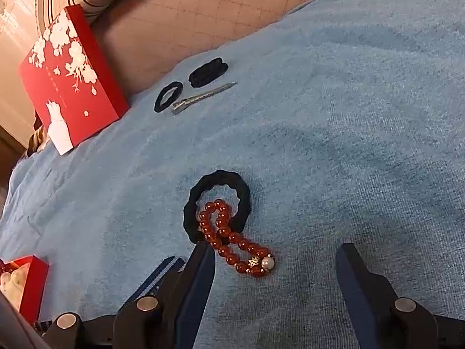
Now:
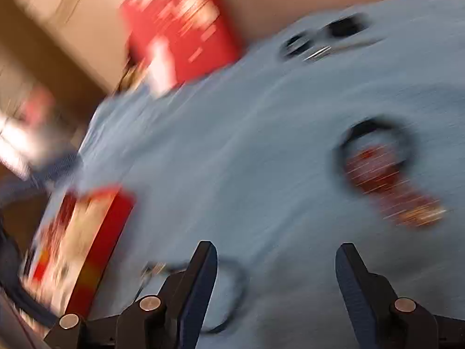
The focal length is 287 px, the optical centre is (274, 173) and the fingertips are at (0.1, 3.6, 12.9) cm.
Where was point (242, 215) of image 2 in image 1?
[123, 275]
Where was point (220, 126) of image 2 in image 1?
[105, 188]
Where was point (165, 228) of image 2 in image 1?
[72, 292]
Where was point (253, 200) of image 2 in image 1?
[131, 261]
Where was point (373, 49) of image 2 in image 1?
[227, 94]
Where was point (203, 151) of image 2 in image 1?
[93, 215]
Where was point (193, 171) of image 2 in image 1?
[87, 235]
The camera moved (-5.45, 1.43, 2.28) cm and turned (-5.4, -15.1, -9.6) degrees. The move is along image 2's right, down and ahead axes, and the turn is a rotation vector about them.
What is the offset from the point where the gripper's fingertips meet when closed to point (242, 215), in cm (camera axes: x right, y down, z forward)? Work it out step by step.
In image 1: (123, 275)
Lens distortion: too large to triangulate
Depth by eye ≈ 22.2 cm
Right of the camera = (x - centre x) × depth / focal length = (242 - 274) × 22.2 / 287 = -2.5 cm
Down from the camera = (y - centre y) × depth / focal length = (215 - 173) × 22.2 / 287 = 3.2 cm
Offset = (right, down, depth) - fingertips = (-2.5, 3.2, 22.2) - (0.1, 3.6, 12.9) = (-2.6, -0.4, 9.3) cm
Between the fingers? no
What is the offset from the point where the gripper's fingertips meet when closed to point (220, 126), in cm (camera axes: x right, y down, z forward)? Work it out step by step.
In image 1: (105, 188)
Lens distortion: too large to triangulate
Depth by eye ≈ 32.6 cm
Right of the camera ≈ -6.3 cm
Down from the camera ≈ -5.5 cm
Offset = (right, down, depth) - fingertips = (-6.3, -5.5, 32.6) - (0.1, 3.6, 12.9) = (-6.4, -9.1, 19.7) cm
Between the fingers? no
